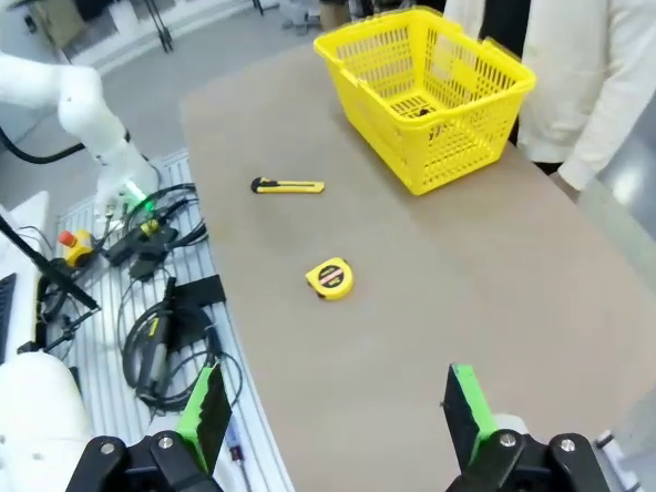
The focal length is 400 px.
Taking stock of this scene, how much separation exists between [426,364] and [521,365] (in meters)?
0.131

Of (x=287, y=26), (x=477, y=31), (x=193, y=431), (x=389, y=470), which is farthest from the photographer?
(x=287, y=26)

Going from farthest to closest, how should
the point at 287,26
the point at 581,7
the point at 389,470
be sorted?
the point at 287,26 > the point at 581,7 > the point at 389,470

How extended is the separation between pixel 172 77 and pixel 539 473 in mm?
3889

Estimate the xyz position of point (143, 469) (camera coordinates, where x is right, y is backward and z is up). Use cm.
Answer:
(-4.7, -8.3, -5.6)

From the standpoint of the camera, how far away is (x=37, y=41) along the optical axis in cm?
318.5

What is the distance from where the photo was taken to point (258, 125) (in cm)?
88.5

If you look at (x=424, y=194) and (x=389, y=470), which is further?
(x=424, y=194)

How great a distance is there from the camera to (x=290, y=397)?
0.512 m

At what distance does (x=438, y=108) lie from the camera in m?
0.800

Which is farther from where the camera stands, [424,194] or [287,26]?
[287,26]

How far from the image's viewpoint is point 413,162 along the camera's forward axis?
1.937 ft

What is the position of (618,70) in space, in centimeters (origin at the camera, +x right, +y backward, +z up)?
(48.6, -50.0, 29.5)

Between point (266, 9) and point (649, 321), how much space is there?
14.807 feet

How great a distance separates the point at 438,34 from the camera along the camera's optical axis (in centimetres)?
70.6

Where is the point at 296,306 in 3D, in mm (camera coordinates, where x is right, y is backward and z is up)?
(-47, -594, -90)

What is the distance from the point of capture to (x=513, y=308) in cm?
52.4

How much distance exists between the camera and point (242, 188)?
769 millimetres

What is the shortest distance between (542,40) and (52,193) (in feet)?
10.368

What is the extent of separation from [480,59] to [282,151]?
17.02 inches

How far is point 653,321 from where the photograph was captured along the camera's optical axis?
45.5 cm

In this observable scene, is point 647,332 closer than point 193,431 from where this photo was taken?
No

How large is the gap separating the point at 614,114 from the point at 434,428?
23.66 inches
